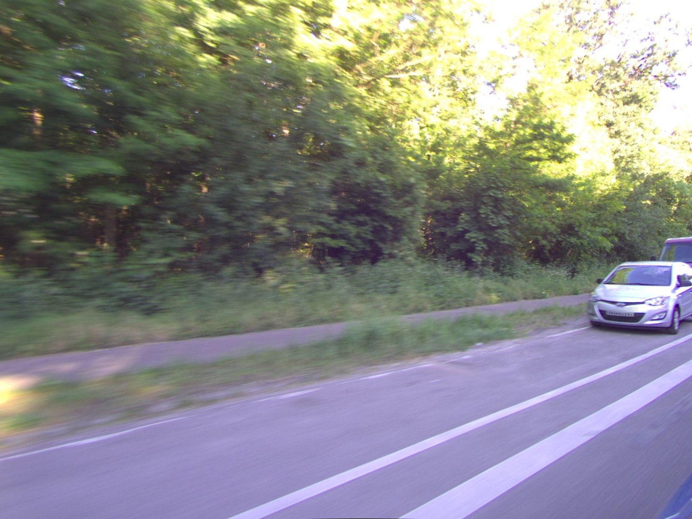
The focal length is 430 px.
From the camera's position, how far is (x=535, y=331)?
9.16 metres

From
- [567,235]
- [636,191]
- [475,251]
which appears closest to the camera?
[475,251]

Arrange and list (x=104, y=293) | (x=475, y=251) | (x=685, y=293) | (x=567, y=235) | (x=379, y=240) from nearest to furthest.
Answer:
1. (x=104, y=293)
2. (x=685, y=293)
3. (x=379, y=240)
4. (x=475, y=251)
5. (x=567, y=235)

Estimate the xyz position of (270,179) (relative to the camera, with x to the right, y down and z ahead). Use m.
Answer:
(-1.71, -1.75, 9.84)

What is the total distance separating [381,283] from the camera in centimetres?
1149

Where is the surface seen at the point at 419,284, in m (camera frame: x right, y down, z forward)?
(2.22, 0.73, 12.86)

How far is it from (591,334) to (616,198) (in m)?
14.7

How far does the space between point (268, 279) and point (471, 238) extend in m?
8.57

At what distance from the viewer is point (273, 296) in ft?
31.3

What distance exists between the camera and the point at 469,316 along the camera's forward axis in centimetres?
936

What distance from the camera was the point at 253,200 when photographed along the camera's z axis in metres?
9.08

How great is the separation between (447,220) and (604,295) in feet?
29.8

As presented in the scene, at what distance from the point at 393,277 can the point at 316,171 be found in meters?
4.35

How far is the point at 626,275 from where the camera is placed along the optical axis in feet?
35.2

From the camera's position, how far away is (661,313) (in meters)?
8.53

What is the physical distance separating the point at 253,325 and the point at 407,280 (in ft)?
17.5

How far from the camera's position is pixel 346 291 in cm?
1107

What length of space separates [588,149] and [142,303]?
23.7 m

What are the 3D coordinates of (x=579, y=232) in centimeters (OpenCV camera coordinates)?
(1074, -122, 1926)

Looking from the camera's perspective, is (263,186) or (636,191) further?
(636,191)

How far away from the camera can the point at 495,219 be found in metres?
15.1

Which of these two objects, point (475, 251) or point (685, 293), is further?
point (475, 251)

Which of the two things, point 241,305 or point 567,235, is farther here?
point 567,235
